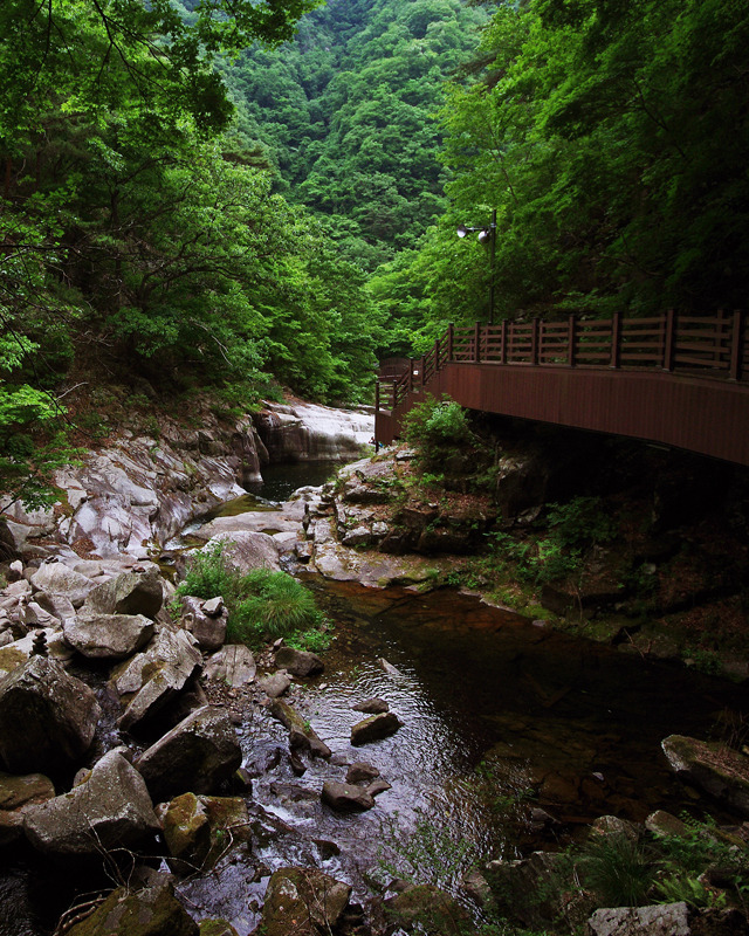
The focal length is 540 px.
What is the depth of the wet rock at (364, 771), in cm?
563.5
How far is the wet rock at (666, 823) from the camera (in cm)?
462.9
